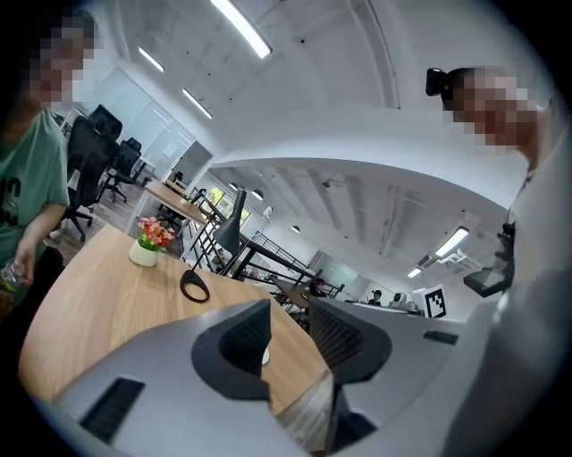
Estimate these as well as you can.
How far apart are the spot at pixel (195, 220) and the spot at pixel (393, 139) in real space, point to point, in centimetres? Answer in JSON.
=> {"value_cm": 265}
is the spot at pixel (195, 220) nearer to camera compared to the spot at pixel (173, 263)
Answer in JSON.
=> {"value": false}
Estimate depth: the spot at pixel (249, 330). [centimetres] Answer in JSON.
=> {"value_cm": 8}
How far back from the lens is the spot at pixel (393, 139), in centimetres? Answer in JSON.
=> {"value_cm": 103}
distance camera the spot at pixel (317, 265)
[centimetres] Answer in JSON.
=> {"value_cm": 642}
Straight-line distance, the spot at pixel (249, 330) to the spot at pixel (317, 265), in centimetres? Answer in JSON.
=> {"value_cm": 674}
